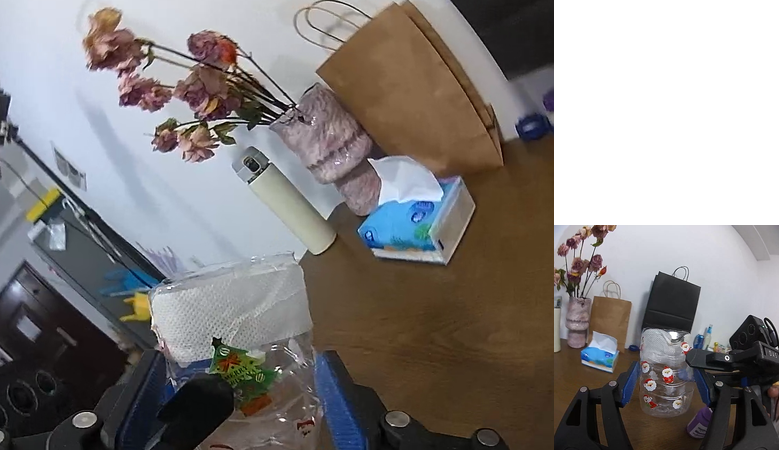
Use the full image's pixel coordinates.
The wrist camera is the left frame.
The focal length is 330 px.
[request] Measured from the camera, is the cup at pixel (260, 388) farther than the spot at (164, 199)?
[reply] No.
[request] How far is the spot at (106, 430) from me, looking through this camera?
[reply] 6.3 cm or so.
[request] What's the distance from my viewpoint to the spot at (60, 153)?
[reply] 169.9 cm from the camera.
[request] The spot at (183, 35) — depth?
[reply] Depth: 63.0 cm.
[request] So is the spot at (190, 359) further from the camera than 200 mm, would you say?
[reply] No.
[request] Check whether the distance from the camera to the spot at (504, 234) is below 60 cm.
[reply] Yes.
